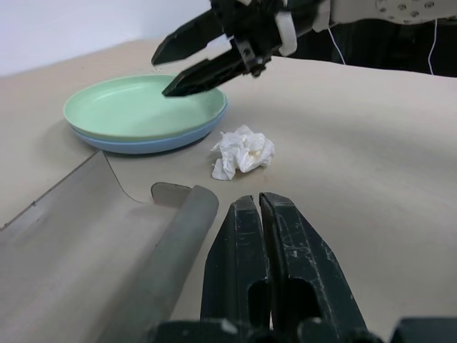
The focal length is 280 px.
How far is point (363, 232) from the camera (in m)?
0.21
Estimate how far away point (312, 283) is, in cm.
6.0
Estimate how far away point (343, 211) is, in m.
0.22
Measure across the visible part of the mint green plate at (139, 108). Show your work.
True span: about 18.2 cm
Edges: (65, 117), (226, 99)
Span in the image = sqrt((226 - 65)^2 + (117 - 99)^2) = 162 px
